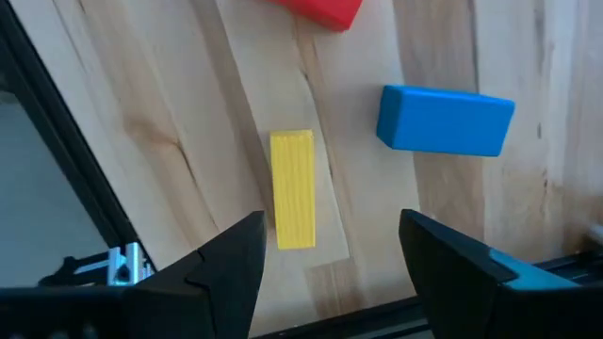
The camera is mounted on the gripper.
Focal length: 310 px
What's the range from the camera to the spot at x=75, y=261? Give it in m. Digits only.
0.20
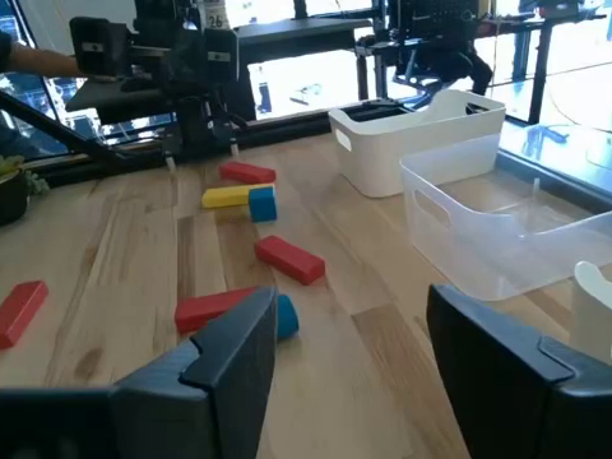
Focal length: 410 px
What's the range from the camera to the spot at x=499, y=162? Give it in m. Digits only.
0.53
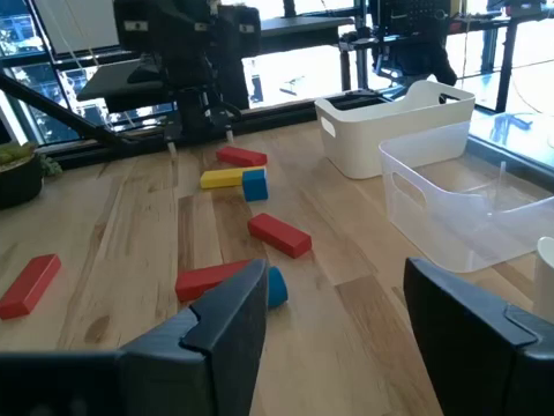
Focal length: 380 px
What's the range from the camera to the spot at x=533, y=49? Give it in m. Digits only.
3.55
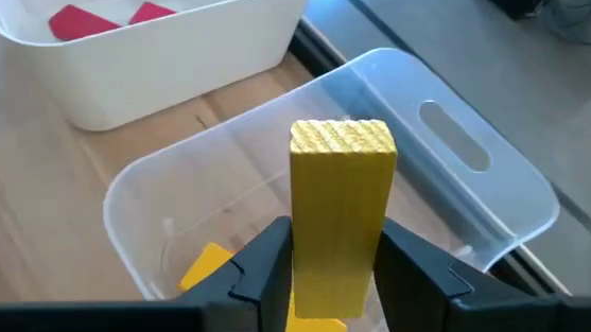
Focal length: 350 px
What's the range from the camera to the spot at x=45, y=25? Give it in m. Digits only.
0.27
